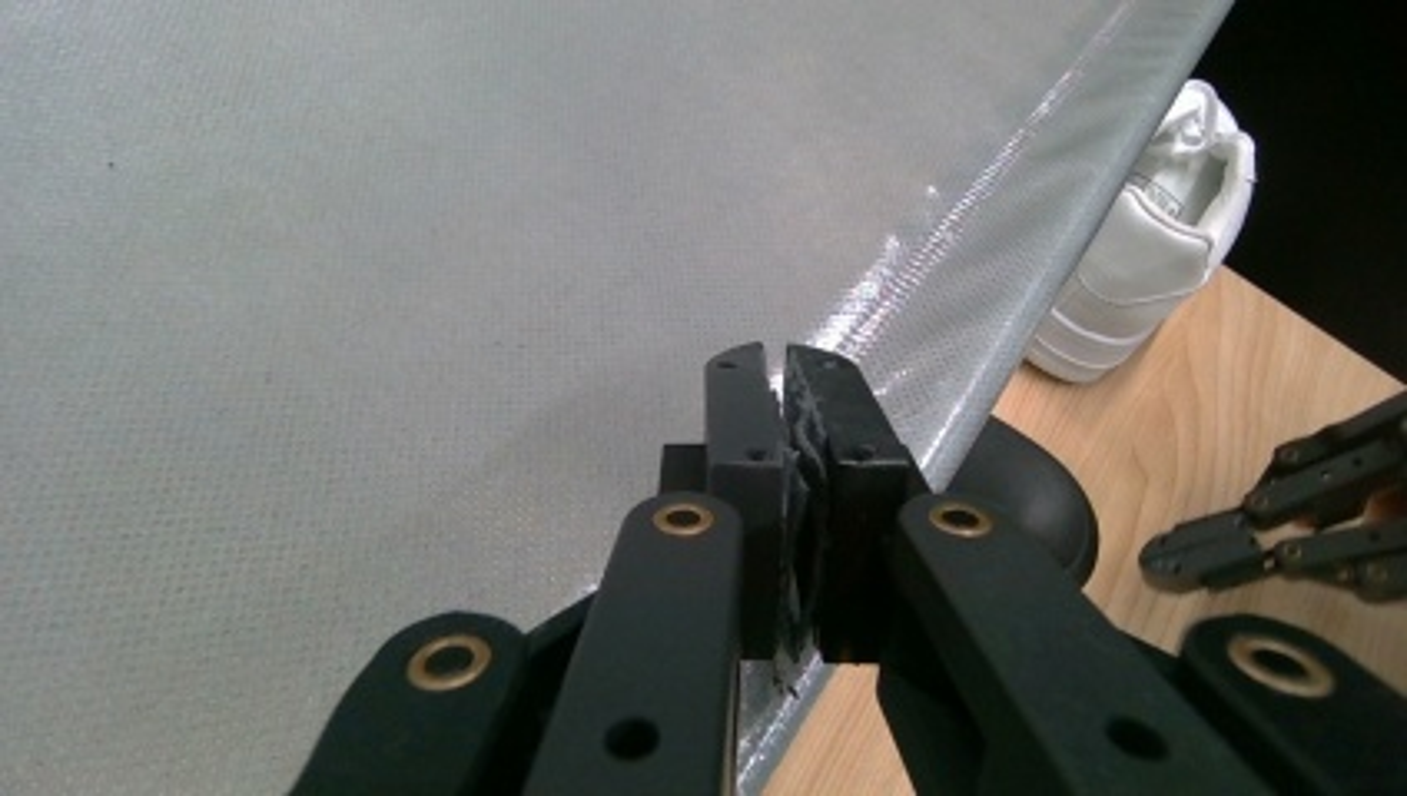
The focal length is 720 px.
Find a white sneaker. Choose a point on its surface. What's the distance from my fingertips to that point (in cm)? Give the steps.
Where the fingertips would meet: pixel (769, 439), depth ≈ 11.2 cm
White sneaker: pixel (1169, 230), depth ≈ 31.9 cm
Ahead = object depth - fingertip depth = 31.9 - 11.2 = 20.7 cm
Right of the fingertips ≈ 20.0 cm
Down from the fingertips ≈ -8.1 cm
Distance = √(ahead² + right² + down²) = √(20.7² + 20.0² + (-8.1)²) = 29.9 cm
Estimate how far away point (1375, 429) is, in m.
0.25
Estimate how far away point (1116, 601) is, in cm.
33.7
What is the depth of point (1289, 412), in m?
0.43
